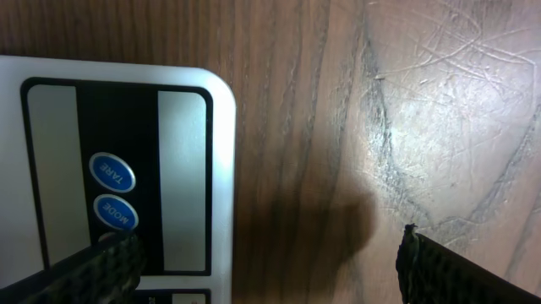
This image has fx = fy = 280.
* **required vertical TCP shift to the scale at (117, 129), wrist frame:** 4 cm up
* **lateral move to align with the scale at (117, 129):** 5 cm left
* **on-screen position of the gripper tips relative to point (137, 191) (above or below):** below
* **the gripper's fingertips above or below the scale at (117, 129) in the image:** below
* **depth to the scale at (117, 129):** 8 cm
